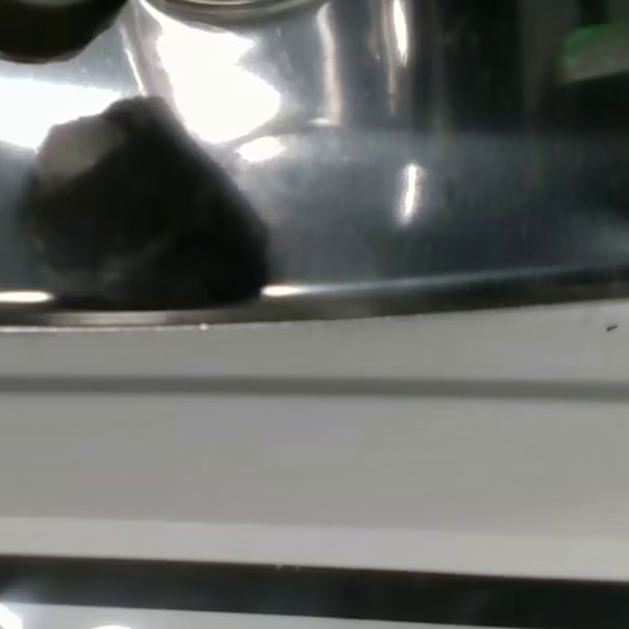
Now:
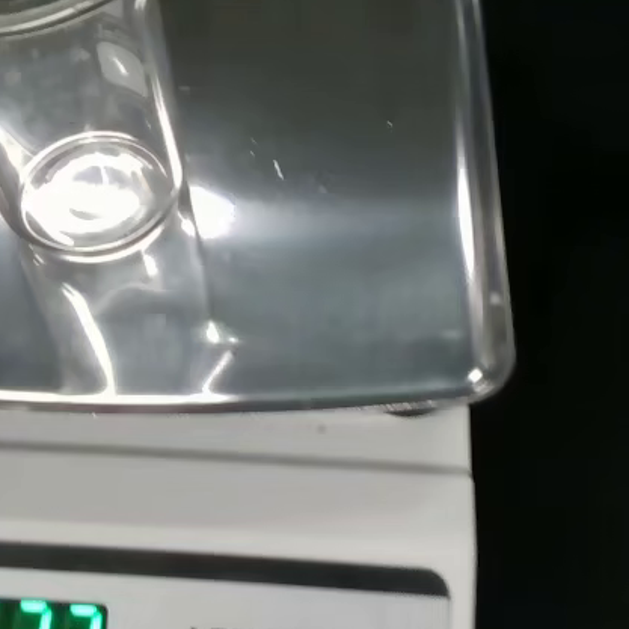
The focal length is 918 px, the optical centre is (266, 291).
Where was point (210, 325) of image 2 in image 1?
[398, 145]
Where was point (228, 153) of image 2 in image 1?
out of view
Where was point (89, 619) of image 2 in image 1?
out of view
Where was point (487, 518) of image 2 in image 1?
out of view
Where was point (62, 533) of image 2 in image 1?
[159, 539]
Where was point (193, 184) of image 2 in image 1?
out of view
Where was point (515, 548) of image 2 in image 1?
out of view
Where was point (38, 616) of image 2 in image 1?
out of view
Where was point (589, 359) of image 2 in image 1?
out of view
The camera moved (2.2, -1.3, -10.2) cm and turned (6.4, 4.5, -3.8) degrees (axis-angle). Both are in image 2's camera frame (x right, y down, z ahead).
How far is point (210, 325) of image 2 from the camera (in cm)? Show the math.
In image 1: (398, 145)
Lens distortion: small
Without the rotation = (398, 145) rotated by (-6.4, -4.5, 3.8) degrees = (330, 256)
Shift in x = 330 − 210 = 120 px
Pixels from centre = 330 − 266 = 64 px
Depth = (focal length × move right − pixels from centre × move ahead) ÷ shift = (918 × 2.2 − 64 × (-10.2)) ÷ 120 = (2019.6 − (-652.8)) ÷ 120 = 2672.4 ÷ 120 = 22.3 cm
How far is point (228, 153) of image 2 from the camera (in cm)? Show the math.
In image 1: out of view, so can't triangulate
Depth ≈ 25.4 cm
